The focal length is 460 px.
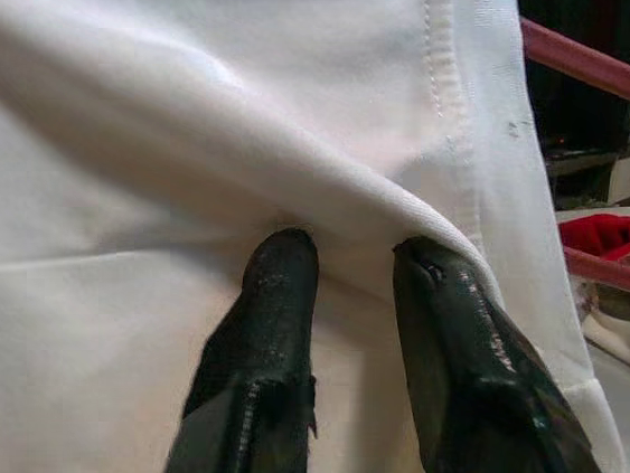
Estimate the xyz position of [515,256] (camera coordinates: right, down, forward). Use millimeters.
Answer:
(45, 5, 103)

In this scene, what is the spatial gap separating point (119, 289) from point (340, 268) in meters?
0.046

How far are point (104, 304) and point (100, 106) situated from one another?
3.9cm

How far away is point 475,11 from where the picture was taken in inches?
3.87

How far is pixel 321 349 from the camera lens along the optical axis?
10.2cm

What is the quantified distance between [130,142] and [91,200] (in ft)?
0.049

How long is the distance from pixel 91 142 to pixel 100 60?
0.016 meters

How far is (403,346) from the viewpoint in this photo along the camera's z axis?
0.283 feet

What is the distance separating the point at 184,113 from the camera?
8.1 centimetres

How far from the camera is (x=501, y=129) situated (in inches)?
3.92

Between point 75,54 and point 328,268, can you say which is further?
point 328,268

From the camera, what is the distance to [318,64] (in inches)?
3.82

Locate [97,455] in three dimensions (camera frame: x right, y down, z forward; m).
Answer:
(-0.043, 0.043, 0.090)

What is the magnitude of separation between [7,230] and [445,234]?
8.4 cm

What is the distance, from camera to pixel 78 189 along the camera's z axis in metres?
0.090

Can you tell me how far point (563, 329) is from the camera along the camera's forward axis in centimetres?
10.2

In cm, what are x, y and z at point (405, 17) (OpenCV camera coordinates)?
(2.0, -4.8, 9.8)

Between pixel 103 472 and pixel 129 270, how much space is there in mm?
40

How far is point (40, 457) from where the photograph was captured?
88 millimetres
